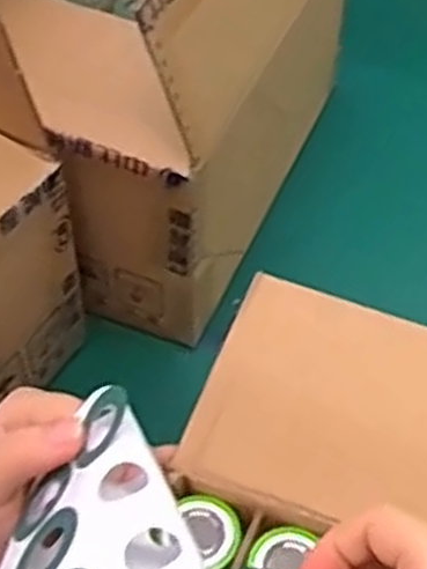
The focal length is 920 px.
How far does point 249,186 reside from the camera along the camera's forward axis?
1.989 feet

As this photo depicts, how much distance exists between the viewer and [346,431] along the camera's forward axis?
0.38 metres

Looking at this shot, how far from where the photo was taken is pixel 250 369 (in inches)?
15.12

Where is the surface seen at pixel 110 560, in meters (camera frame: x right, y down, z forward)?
(-0.030, 0.083, 0.282)

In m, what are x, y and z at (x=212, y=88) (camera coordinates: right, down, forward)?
(0.000, -0.102, 0.479)

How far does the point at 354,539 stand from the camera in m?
0.31

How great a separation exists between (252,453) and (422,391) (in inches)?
3.00

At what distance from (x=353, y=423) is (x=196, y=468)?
0.221 feet

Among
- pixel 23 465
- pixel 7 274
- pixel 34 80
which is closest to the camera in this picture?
pixel 23 465

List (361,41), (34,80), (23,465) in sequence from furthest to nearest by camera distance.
(361,41) > (34,80) > (23,465)

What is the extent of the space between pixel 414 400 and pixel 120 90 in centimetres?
28.5

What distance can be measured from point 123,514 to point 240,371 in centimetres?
10.4

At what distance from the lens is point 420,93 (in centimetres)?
76.4

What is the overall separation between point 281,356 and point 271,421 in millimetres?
27

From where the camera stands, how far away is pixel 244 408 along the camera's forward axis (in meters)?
0.38

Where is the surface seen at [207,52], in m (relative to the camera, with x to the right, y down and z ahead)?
(-0.003, -0.119, 0.471)

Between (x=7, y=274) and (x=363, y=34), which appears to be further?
(x=363, y=34)

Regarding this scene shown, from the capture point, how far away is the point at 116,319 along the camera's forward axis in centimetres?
60.0

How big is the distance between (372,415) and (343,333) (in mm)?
37

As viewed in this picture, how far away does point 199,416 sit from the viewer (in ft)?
1.24

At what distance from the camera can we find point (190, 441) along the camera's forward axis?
37.5 centimetres

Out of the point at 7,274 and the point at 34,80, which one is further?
the point at 34,80
